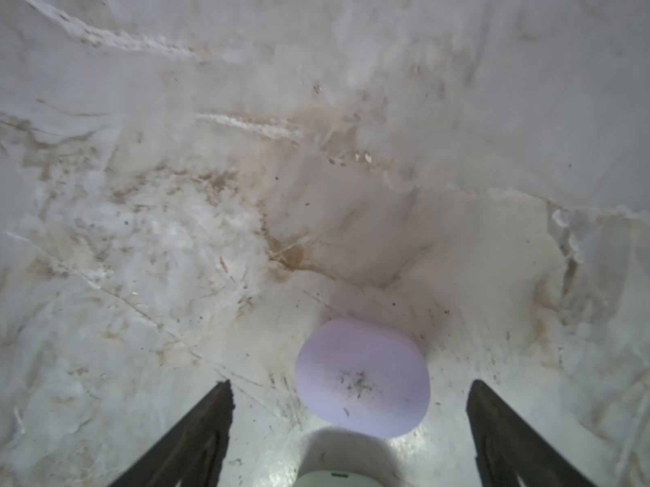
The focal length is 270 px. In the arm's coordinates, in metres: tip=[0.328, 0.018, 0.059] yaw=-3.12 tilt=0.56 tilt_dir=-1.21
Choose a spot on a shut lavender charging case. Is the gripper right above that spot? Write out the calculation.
Shut lavender charging case: at (360, 378)
Going straight down, the gripper lands at: (357, 373)
Offset right in the image: about 0.002 m
Offset up in the image: about -0.001 m
Image right, in the arm's axes = (cos(yaw), sin(yaw)) = (cos(-3.12), sin(-3.12)) = (-1.000, -0.022)
Image up, in the arm's axes = (-sin(yaw), cos(yaw)) = (0.022, -1.000)
Move = offset right * image right + offset up * image up = 0.002 * (-1.000, -0.022) + (-0.001) * (0.022, -1.000) = (-0.002, 0.001) m
Goal = tip + move = (0.328, 0.018) + (-0.002, 0.001) = (0.326, 0.019) m
Distance to move = sqrt((-0.002)^2 + 0.001^2) = 0.002 m
Lined up (within 0.02 m)? 0.002 < 0.02, so yes
